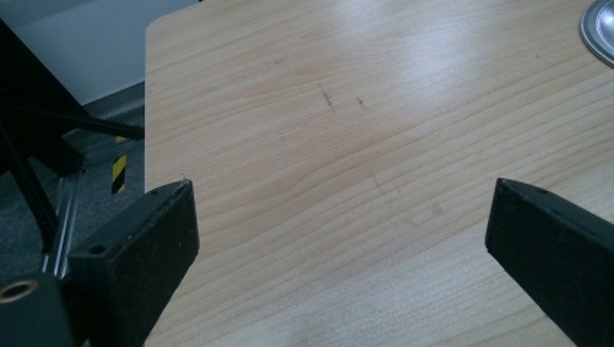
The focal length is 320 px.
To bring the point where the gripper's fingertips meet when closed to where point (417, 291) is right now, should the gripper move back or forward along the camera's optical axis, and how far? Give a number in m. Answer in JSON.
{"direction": "forward", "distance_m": 0.038}

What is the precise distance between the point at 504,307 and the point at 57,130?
1440mm

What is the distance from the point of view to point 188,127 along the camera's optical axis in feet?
0.864

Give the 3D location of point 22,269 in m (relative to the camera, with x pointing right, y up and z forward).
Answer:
(-0.924, -0.311, 1.013)

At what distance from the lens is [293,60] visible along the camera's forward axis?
11.43 inches

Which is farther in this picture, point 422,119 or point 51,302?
point 422,119

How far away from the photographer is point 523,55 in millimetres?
231

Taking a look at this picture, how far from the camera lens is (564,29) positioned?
238mm

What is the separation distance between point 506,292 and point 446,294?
26mm

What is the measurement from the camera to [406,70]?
24.9cm

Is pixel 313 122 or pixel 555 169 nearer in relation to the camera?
pixel 555 169

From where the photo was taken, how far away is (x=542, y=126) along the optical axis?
191 millimetres

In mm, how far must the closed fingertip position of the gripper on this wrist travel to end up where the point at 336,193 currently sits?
82

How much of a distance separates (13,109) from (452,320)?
1.344 meters

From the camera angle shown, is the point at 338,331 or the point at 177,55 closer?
the point at 338,331

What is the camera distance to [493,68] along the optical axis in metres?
0.229

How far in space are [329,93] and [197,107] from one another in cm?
11.8

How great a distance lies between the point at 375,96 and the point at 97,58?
142.8 centimetres

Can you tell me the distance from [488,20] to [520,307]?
0.769 ft

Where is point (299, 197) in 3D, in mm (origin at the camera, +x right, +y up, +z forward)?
(-5, -15, 199)

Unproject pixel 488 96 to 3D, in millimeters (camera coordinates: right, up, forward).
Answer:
(125, 54, 215)

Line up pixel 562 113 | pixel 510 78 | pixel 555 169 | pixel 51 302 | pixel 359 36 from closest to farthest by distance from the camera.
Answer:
pixel 51 302, pixel 555 169, pixel 562 113, pixel 510 78, pixel 359 36

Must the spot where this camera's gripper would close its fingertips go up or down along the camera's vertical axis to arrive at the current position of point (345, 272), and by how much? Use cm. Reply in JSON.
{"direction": "down", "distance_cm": 4.4}

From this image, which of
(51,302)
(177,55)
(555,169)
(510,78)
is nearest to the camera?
(51,302)

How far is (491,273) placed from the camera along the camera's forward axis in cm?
14.9

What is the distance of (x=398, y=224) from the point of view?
173 millimetres

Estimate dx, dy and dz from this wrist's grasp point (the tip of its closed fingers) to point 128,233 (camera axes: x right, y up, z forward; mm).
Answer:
(-48, -5, -46)
